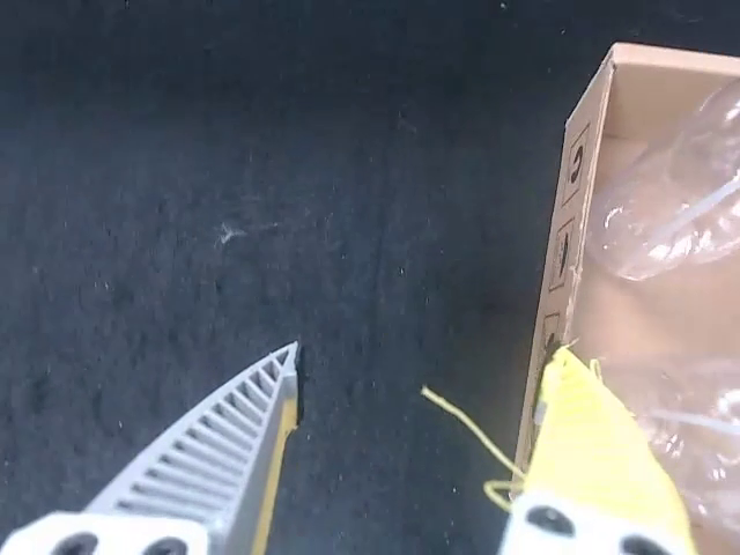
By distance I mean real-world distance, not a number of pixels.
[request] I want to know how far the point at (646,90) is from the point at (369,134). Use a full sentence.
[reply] The distance separating the point at (646,90) and the point at (369,134) is roughly 9.7 cm.
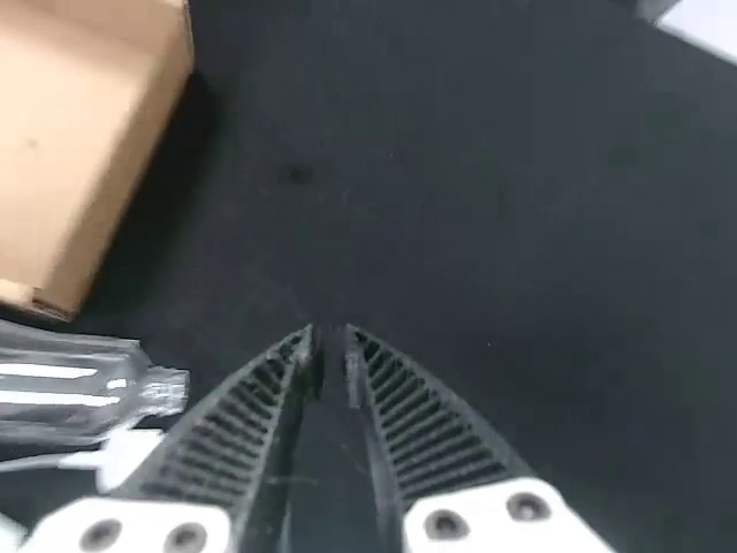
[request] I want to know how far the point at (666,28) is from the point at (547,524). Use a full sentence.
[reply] The distance separating the point at (666,28) and the point at (547,524) is roughly 41.1 cm.
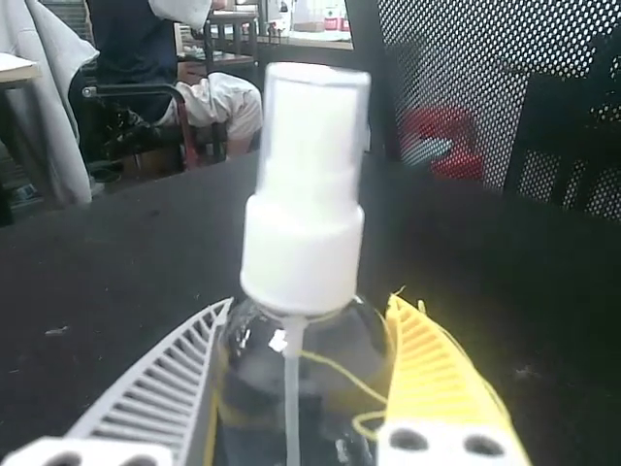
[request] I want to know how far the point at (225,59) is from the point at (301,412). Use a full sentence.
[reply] The distance separating the point at (225,59) and the point at (301,412) is roughly 209.6 cm.
